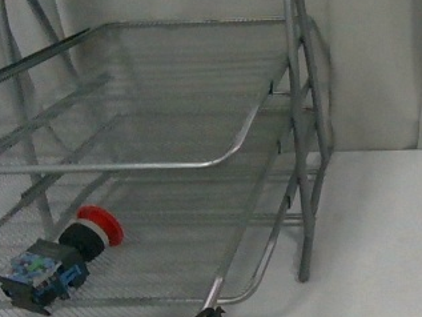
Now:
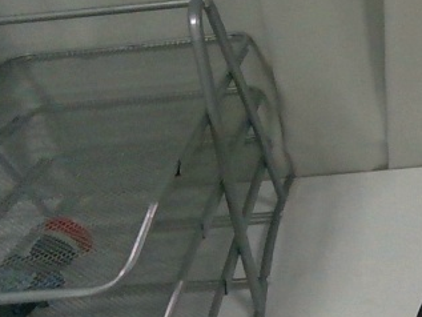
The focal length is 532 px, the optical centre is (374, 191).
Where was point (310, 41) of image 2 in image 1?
[363, 24]
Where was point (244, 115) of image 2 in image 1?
[307, 77]
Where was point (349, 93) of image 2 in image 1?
[390, 74]
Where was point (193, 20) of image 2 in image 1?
out of view
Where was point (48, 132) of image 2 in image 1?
[128, 91]
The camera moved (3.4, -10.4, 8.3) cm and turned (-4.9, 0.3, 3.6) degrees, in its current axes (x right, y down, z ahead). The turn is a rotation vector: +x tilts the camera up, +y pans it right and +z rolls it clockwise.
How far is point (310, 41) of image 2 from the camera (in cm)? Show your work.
In image 1: (363, 24)
Lens distortion: small
Without the rotation = (363, 24) rotated by (4.9, -0.3, -3.6) degrees = (348, -26)
Disparity in y = -26 - 41 = -67 px
Pixels from centre = -26 - 191 = -217 px
Depth = (focal length * move down - pixels from centre * move ahead) / disparity = (532 * (-10.4) - (-217) * 8.3) / (-67) = (-5532.8 - (-1801.1)) / (-67) = -3731.7 / (-67) = 55.7 cm
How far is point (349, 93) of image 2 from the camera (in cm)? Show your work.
In image 1: (390, 74)
Lens distortion: small
Without the rotation = (390, 74) rotated by (4.9, -0.3, -3.6) degrees = (379, 25)
Disparity in y = 25 - 93 = -68 px
Pixels from centre = 25 - 191 = -166 px
Depth = (focal length * move down - pixels from centre * move ahead) / disparity = (532 * (-10.4) - (-166) * 8.3) / (-68) = (-5532.8 - (-1377.8)) / (-68) = -4155 / (-68) = 61.1 cm
